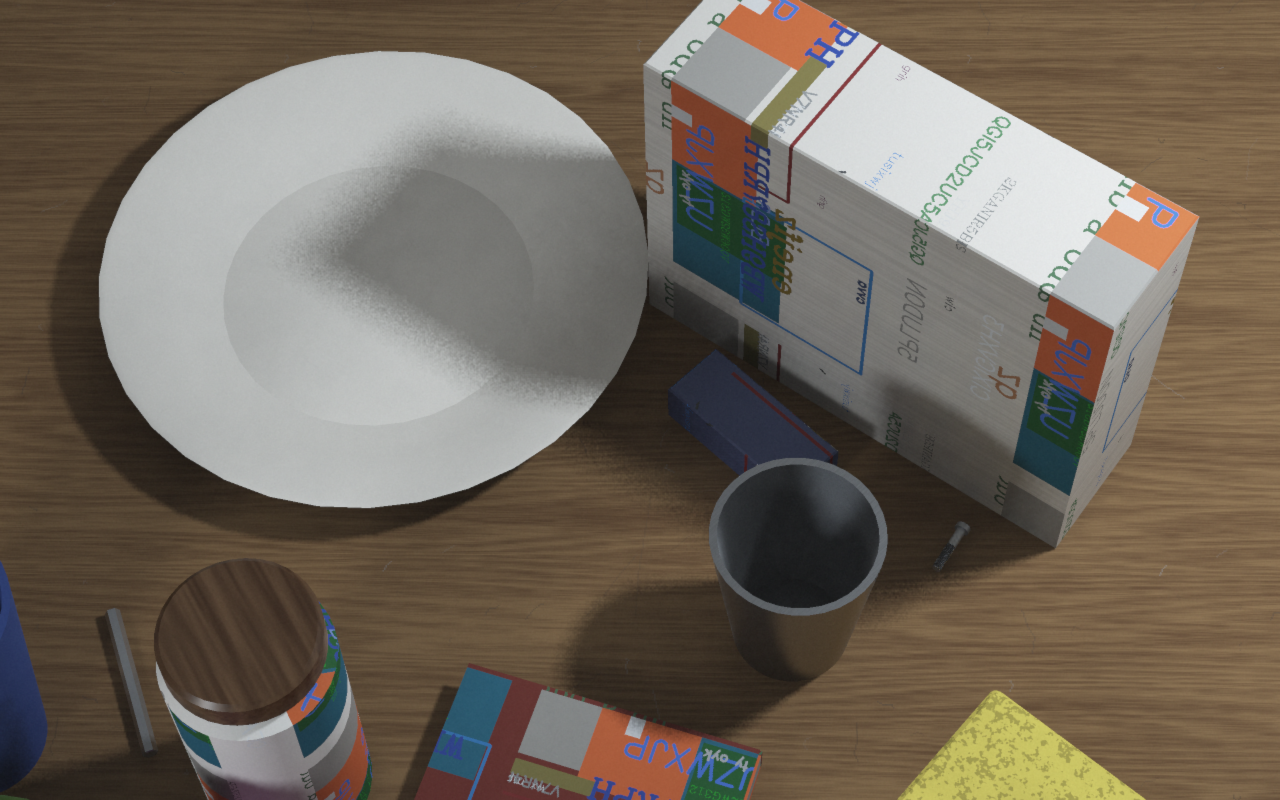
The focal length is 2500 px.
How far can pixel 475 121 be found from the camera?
1114 mm

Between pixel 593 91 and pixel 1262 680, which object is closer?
pixel 1262 680

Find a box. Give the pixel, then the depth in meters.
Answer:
[741,418], 1.023 meters

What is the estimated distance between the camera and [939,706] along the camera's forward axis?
97.9cm

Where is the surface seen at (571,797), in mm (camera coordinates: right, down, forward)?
(-26, 151, 947)

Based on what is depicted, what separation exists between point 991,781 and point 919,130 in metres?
0.244

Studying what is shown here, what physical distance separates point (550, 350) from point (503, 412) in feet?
0.119

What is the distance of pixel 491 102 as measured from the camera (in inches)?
43.85

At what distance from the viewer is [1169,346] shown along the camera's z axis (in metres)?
1.063

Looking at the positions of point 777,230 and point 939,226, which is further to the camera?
point 777,230

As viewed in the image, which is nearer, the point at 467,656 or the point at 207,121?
the point at 467,656

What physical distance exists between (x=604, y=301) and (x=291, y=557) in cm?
17.0

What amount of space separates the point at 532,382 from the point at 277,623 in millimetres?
226

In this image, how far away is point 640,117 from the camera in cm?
113.1

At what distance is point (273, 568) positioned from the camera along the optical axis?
86.3 cm

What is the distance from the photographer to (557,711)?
0.966 metres

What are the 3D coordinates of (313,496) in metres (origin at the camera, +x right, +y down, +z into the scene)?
(-0.131, 0.039, 1.006)

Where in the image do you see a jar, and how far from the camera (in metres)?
(260,686), 0.840 metres

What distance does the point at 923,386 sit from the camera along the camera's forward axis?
3.227ft
